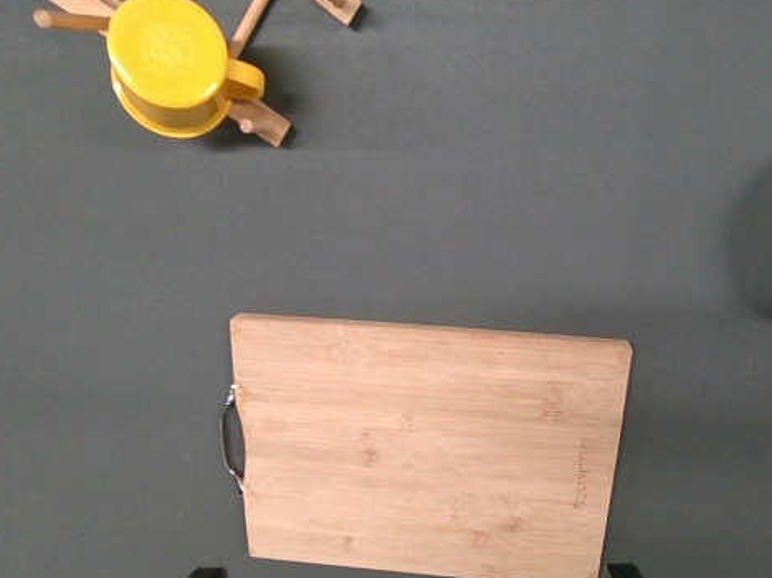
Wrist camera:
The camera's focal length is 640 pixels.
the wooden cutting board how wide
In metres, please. 0.33 m.
